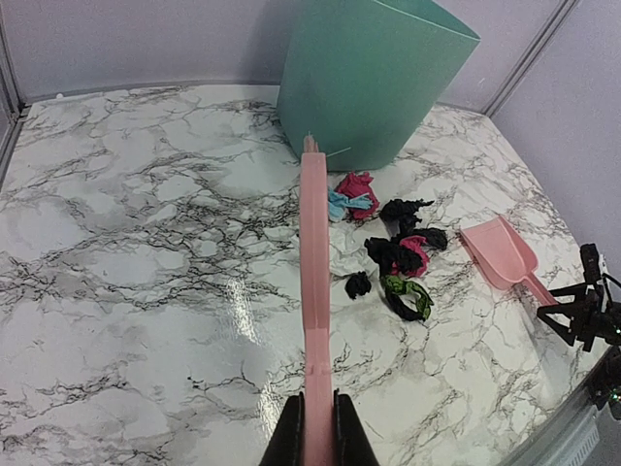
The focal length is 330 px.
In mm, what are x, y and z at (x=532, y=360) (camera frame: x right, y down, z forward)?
(330, 186, 404)

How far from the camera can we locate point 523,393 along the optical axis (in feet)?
1.210

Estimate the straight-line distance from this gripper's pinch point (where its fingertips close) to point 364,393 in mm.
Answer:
256

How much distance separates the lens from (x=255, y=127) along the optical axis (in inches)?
19.35

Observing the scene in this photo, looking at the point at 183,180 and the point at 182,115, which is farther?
the point at 182,115

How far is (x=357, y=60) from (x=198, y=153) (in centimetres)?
24.9

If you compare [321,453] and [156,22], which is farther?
[156,22]

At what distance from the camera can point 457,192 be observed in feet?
1.834

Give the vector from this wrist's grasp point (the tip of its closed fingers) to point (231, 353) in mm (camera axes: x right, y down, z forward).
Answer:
(-85, 60, 211)

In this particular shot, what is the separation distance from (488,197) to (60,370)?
0.722m

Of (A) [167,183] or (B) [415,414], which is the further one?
(A) [167,183]

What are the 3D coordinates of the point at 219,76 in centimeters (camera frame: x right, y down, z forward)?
(-18.1, -30.4, 54.2)

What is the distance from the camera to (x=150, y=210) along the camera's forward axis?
36.0 centimetres

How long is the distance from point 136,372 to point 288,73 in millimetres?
419

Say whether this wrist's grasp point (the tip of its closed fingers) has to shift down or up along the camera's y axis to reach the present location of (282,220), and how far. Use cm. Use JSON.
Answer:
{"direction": "up", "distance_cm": 7.6}

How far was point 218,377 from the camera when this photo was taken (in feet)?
0.942

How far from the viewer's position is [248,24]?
47.3 cm

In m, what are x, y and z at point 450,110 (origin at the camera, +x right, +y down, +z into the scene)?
(0.348, -0.335, 0.758)

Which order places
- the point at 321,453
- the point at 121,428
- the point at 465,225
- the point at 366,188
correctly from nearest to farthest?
the point at 321,453 → the point at 121,428 → the point at 366,188 → the point at 465,225

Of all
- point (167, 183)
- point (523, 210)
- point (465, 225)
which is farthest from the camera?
point (523, 210)

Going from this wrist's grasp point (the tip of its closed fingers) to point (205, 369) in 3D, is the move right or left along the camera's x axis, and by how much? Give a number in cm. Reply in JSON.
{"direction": "left", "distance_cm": 10.9}

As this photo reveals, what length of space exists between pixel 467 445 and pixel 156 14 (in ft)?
2.474

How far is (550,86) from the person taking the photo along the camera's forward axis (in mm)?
674

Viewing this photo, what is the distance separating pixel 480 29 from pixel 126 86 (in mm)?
774

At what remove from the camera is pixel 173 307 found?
1.018 feet

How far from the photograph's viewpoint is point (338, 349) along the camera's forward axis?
338 mm

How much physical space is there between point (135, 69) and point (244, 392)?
54.0 cm
